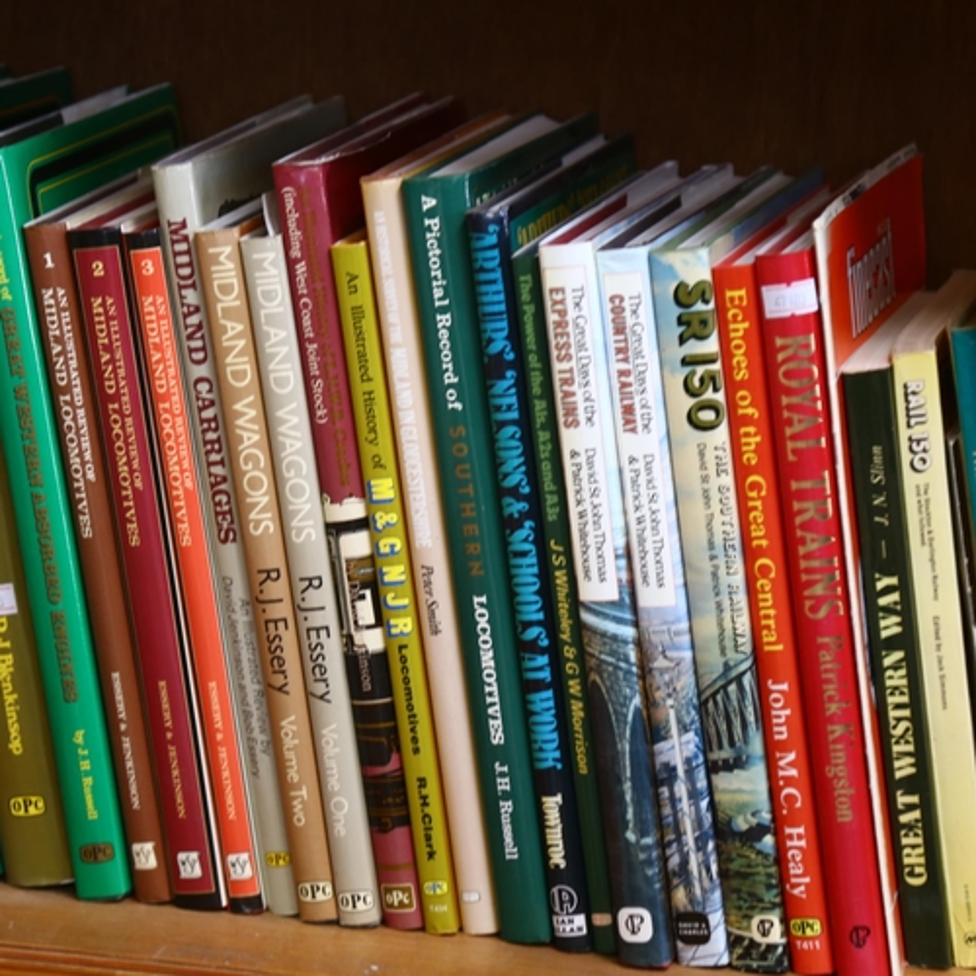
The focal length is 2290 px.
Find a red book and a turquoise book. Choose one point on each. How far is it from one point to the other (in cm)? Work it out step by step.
Red book: pixel (145, 567), depth ~ 83.6 cm
Turquoise book: pixel (479, 496), depth ~ 79.6 cm
Difference in the image plane ~ 12.5 cm
Depth difference = 83.6 - 79.6 = 4.0 cm
Straight-line distance = sqrt(difference in the image plane**2 + depth difference**2) = sqrt(12.5**2 + 4.0**2) = 13.1 cm
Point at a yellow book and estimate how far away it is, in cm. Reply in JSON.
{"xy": [397, 584], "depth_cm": 81.3}
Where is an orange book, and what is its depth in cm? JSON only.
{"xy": [192, 567], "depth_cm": 83.4}
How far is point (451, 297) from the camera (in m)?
0.779
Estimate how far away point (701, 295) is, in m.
0.751
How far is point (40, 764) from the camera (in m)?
0.876
